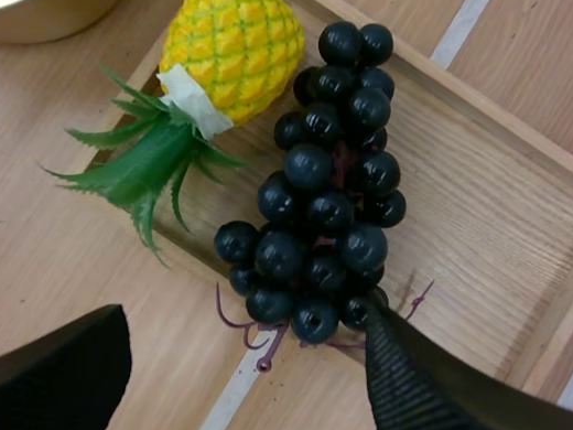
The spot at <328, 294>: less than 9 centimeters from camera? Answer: Nope.
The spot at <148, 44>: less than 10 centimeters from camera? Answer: Nope.
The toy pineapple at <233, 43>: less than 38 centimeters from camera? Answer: Yep.
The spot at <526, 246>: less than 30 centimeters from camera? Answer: Yep.
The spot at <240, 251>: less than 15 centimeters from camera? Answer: Nope.
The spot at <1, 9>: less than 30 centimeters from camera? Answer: Yep.
